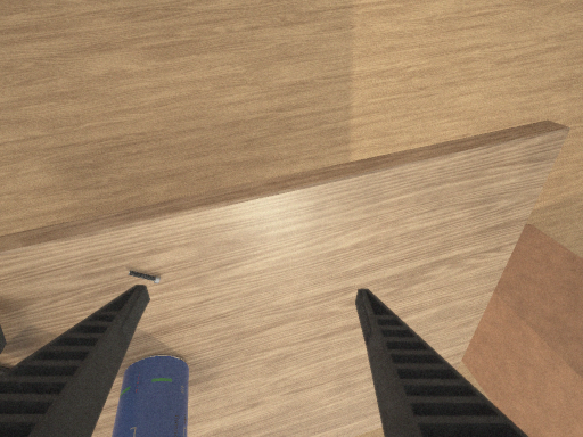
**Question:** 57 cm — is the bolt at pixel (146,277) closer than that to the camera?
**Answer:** Yep

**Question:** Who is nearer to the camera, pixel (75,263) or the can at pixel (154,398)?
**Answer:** Pixel (75,263)

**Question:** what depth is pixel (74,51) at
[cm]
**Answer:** 75.4 cm

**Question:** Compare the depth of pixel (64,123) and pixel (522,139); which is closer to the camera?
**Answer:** Pixel (522,139)

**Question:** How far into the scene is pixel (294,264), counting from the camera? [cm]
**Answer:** 33.0 cm

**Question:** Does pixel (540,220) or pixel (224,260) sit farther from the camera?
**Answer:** Pixel (540,220)

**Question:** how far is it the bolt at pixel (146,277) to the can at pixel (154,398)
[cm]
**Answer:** 13.8 cm

